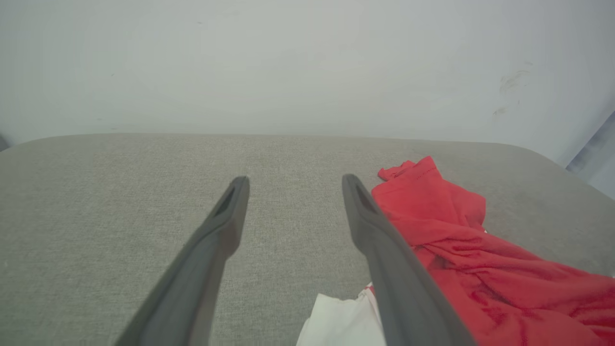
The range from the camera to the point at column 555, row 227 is 12.0 in.
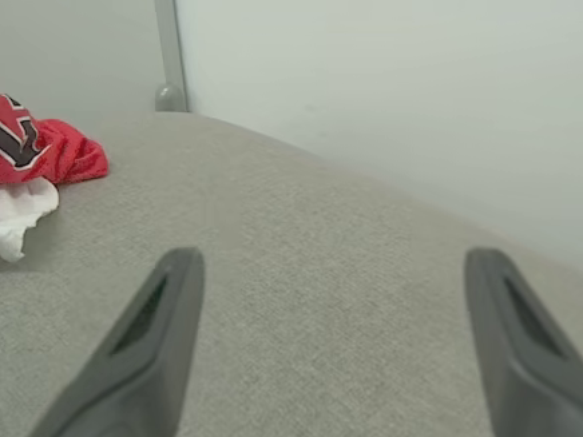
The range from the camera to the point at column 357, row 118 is 30.6 in.
